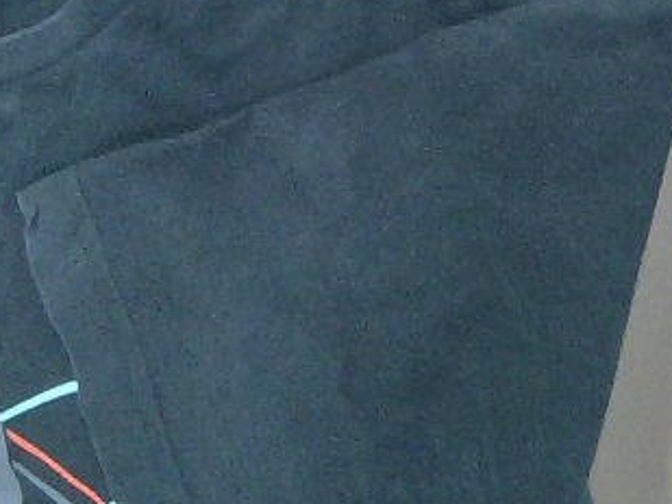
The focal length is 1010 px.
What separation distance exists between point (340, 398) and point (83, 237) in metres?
0.096

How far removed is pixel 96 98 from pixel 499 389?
153 mm

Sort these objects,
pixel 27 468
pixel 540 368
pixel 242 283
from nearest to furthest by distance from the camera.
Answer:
pixel 540 368
pixel 242 283
pixel 27 468

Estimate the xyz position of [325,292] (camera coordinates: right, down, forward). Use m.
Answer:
(-0.003, 0.011, 0.293)

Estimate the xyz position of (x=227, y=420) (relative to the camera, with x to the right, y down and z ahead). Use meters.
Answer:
(-0.032, 0.049, 0.300)

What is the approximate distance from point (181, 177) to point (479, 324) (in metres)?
0.101

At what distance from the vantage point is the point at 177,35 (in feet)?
1.013

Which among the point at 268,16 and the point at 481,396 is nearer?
the point at 481,396

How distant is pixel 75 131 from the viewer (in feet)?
1.045

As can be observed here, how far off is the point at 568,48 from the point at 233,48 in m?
0.100

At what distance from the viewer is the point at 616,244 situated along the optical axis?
0.879ft

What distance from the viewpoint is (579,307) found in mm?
270

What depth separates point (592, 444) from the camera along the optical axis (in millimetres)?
267

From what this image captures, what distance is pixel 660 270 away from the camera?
0.271m

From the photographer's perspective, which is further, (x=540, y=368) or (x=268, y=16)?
(x=268, y=16)

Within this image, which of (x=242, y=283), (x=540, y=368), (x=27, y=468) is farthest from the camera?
(x=27, y=468)

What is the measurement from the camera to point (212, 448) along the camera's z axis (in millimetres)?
301

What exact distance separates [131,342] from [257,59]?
0.310ft

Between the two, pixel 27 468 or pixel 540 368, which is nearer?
pixel 540 368

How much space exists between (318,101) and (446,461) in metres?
0.109

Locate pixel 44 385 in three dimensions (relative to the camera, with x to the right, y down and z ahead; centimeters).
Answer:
(-9.2, 4.2, 32.2)

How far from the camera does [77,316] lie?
12.44 inches

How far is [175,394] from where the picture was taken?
305 millimetres
